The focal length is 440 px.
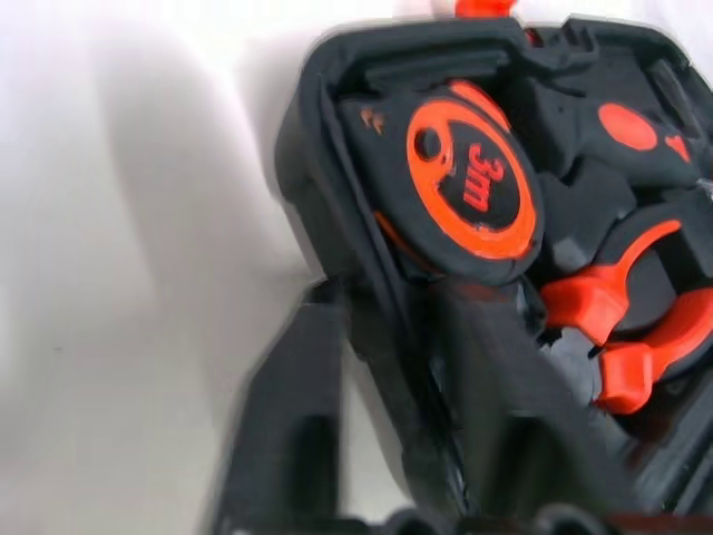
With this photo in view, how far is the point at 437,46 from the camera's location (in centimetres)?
12.1

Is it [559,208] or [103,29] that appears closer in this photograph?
[103,29]

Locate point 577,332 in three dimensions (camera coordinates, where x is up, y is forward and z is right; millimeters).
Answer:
(-17, 114, 58)

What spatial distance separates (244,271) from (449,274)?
0.157ft

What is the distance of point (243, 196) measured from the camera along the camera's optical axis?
0.110m

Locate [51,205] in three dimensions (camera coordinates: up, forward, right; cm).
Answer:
(1.3, 9.0, -6.3)

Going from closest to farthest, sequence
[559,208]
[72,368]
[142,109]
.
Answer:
[72,368], [142,109], [559,208]

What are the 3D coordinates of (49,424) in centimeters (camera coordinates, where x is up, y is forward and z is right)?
(-2.9, 8.0, -5.7)

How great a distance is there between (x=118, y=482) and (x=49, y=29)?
0.100 m

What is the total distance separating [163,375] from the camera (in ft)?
0.294

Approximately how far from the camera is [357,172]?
0.095 metres

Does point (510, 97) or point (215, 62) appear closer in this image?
point (215, 62)

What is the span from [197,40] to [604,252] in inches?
5.11

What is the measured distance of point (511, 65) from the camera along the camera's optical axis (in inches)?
5.53

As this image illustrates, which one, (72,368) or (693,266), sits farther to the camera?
(693,266)

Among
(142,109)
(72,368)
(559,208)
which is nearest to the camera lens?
(72,368)

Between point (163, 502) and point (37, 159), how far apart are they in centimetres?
7.4

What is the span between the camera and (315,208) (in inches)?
3.76

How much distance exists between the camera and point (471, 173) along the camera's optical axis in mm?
109

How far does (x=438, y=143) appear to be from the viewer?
10.6 cm

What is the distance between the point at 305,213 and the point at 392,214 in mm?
24

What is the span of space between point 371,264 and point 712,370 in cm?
12.9

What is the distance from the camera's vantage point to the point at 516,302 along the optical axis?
0.108 m
